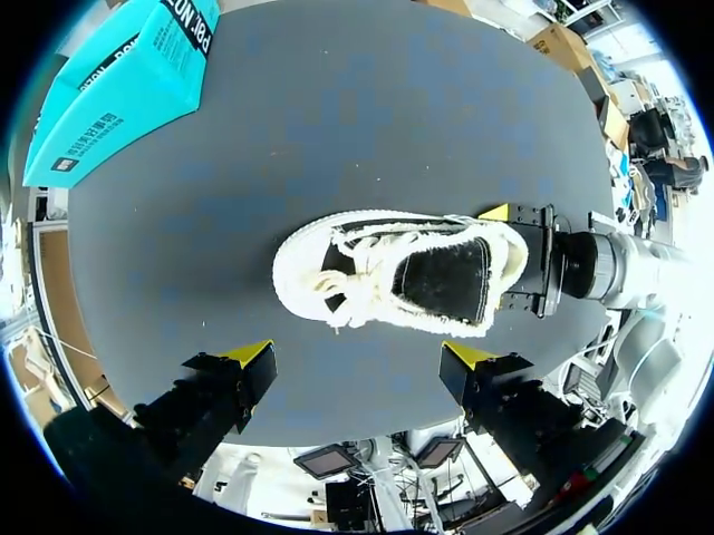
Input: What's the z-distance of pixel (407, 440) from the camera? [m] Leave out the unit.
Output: 0.915
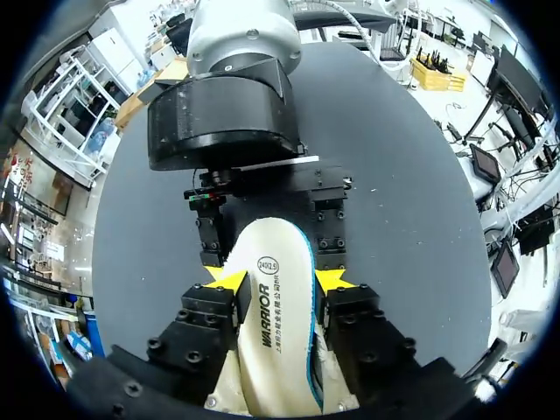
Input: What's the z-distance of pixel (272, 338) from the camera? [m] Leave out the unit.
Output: 0.083
